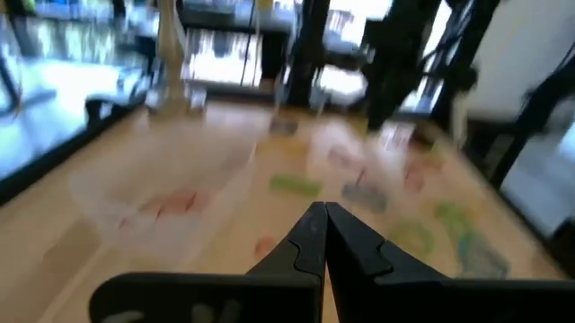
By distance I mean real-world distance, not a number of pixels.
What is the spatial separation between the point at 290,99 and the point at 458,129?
0.40 meters

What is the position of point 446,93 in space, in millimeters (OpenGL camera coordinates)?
(377, 173, -700)

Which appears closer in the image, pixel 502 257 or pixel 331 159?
pixel 502 257

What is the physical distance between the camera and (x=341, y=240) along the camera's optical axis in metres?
0.08

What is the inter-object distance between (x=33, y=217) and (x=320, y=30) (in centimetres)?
59.2

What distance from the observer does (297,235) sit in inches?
3.02

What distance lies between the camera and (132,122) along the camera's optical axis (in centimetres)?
57.9

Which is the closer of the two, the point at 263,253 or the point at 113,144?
the point at 263,253

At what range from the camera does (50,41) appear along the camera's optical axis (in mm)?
2750

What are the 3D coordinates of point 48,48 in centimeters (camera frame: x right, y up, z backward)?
(-233.9, 113.3, -278.2)

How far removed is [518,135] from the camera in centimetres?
73.8

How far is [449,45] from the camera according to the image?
64.8cm

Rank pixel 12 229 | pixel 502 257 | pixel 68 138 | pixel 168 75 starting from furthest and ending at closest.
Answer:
pixel 168 75, pixel 68 138, pixel 502 257, pixel 12 229

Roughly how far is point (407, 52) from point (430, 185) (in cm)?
25.1

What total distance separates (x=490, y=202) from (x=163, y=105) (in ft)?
2.06

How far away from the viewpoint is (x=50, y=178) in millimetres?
409

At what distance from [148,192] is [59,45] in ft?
10.96

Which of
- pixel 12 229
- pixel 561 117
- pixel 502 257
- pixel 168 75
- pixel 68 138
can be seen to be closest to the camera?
pixel 12 229

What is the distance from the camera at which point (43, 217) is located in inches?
13.72

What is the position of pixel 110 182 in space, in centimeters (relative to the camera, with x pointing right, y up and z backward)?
(-25.9, -2.5, -41.6)

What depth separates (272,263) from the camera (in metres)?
0.06

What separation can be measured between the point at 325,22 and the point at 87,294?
2.037ft

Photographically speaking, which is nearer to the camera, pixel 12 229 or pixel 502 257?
pixel 12 229
